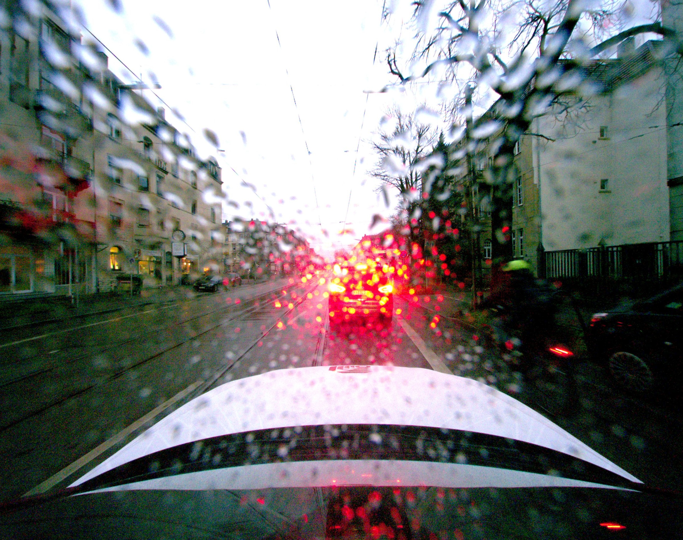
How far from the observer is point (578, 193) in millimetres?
18586

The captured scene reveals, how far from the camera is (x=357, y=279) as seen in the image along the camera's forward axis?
22.5 feet

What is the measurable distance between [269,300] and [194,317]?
4.72 metres

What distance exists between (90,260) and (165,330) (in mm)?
17687

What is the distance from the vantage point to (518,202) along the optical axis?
20208 millimetres

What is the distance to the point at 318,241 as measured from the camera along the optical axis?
49.0m

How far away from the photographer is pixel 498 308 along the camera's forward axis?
3538mm

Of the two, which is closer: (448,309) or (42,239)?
(448,309)

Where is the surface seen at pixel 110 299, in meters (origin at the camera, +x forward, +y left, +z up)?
(15.15, 14.01, -1.84)

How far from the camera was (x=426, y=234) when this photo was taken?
69.7 ft

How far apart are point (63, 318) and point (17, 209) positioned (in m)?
9.56

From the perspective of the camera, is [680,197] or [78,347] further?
[680,197]

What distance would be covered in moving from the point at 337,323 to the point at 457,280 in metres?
13.8

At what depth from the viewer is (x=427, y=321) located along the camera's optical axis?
781 cm

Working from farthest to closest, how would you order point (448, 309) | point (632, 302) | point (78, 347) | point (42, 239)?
point (42, 239), point (448, 309), point (78, 347), point (632, 302)

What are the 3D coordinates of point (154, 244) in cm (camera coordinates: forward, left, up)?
(2367, 1781, 224)

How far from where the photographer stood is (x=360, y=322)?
21.9ft

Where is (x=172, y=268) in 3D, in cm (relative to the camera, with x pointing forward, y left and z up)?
(2756, 1876, 2)

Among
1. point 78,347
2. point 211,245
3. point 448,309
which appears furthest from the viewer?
point 211,245

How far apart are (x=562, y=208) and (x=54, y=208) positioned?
3422 cm

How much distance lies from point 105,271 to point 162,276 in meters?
6.29

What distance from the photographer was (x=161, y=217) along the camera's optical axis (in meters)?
24.4

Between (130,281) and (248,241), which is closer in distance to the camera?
(130,281)
